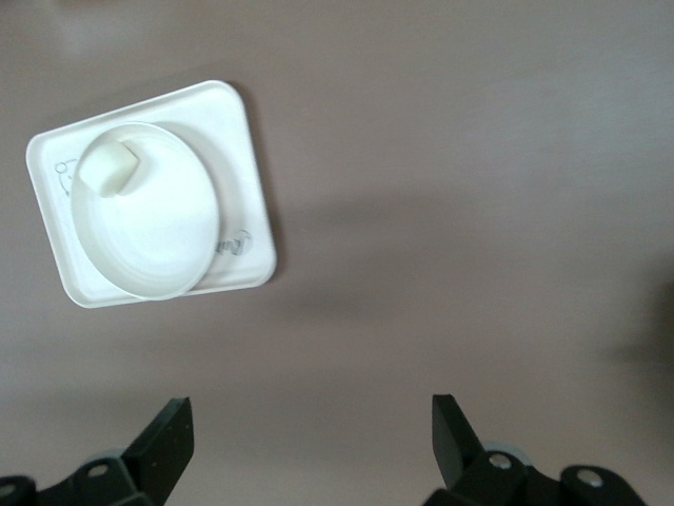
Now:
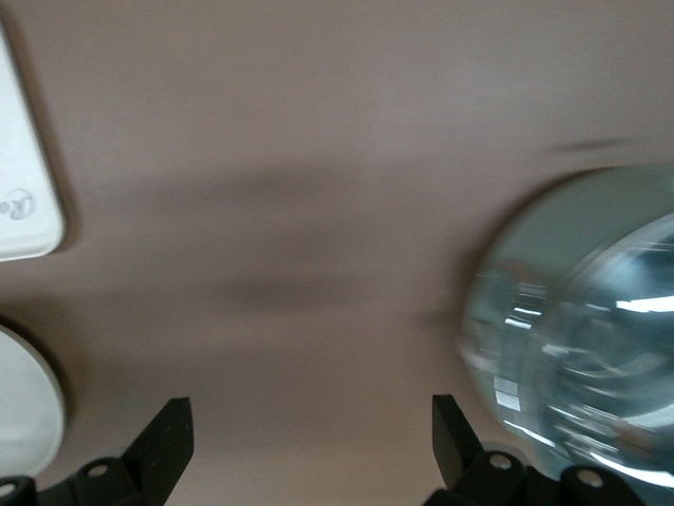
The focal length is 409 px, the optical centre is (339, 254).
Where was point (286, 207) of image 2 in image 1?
[476, 239]
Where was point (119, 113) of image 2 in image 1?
[327, 163]
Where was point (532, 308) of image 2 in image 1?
out of view
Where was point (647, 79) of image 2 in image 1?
out of view
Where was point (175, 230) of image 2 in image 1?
[370, 262]
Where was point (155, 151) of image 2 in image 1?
[356, 194]
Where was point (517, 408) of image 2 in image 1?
out of view
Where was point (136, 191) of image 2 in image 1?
[337, 229]
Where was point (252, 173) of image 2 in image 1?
[444, 210]
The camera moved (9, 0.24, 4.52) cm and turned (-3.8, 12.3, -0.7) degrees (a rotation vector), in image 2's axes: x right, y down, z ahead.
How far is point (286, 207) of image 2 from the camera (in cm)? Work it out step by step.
Match in image 1: (476, 239)
Lens distortion: small
Without the rotation = (476, 239) rotated by (3.8, -12.3, 0.7) degrees = (384, 214)
Shift in x = 384 - 286 = 98 px
Pixels from centre = 384 - 339 = 45 px
Depth = (focal length × move right - pixels from centre × move ahead) / shift = (409 × 9 - 45 × 4.52) / 98 = (3681 - 203.4) / 98 = 3477.6 / 98 = 35.5 cm
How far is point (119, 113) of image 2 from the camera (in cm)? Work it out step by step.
Match in image 1: (327, 163)
Lens distortion: small
Without the rotation = (327, 163) rotated by (3.8, -12.3, 0.7) degrees = (237, 130)
Shift in x = 237 - 119 = 118 px
Pixels from centre = 237 - 339 = -102 px
Depth = (focal length × move right - pixels from centre × move ahead) / shift = (409 × 9 - (-102) × 4.52) / 118 = (3681 - (-461.04)) / 118 = 4142.04 / 118 = 35.1 cm
